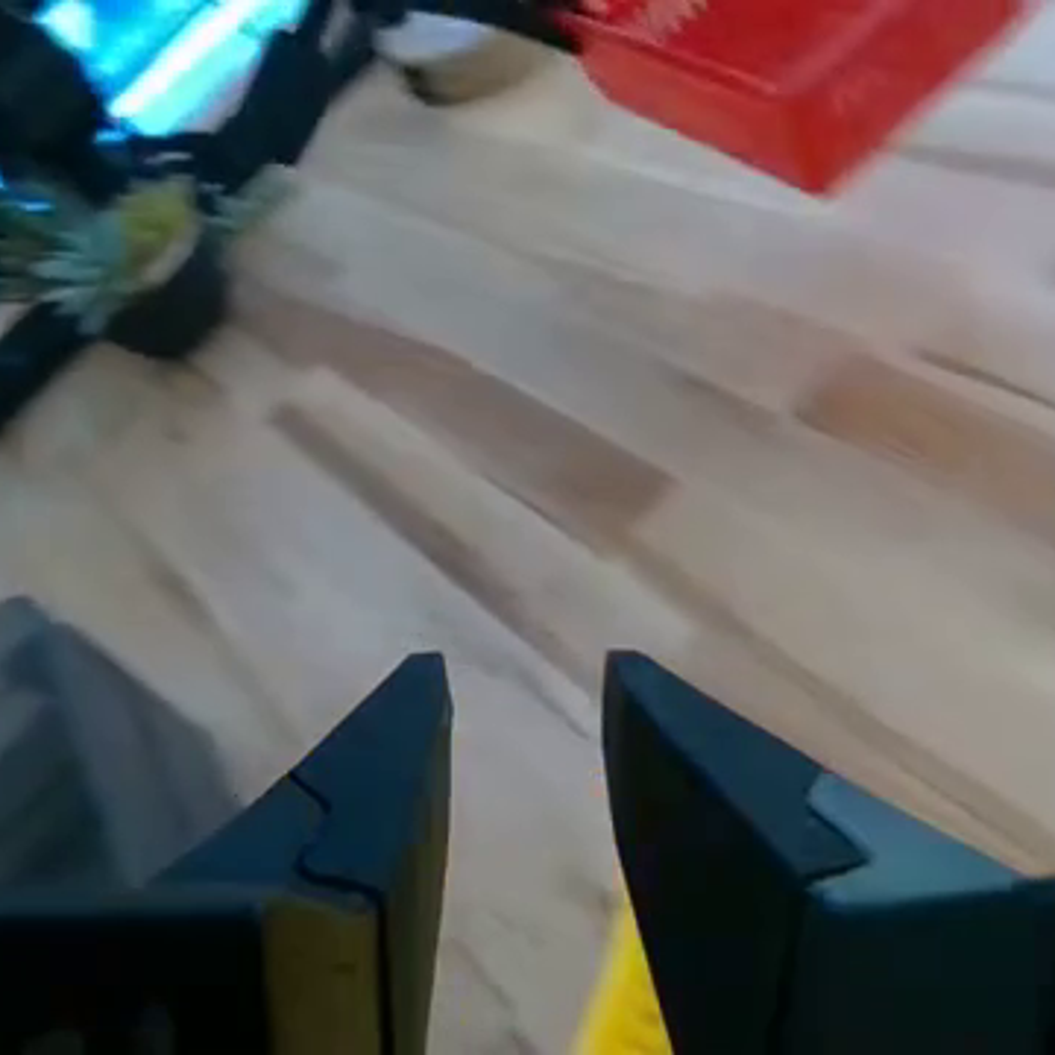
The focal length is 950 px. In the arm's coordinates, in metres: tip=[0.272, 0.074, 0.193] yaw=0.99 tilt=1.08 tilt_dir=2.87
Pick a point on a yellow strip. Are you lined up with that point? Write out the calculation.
Yellow strip: at (616, 983)
Spot straight below the gripper: (863, 1001)
Offset right in the picture ≈ -0.041 m
Offset up in the picture ≈ -0.005 m
Picture right, in the arm's axes = (cos(yaw), sin(yaw)) = (cos(0.99), sin(0.99)) = (0.549, 0.836)
Picture up, in the arm's axes = (-sin(yaw), cos(yaw)) = (-0.836, 0.549)
Move = offset right × picture right + offset up × picture up = -0.041 × (0.549, 0.836) + (-0.005) × (-0.836, 0.549) = (-0.018, -0.037) m
Goal = tip + move = (0.272, 0.074) + (-0.018, -0.037) = (0.254, 0.037) m
Length of the move = √((-0.018)² + (-0.037)²) = 0.041 m
Lined up (within 0.02 m)? 0.041 ≥ 0.02, so no
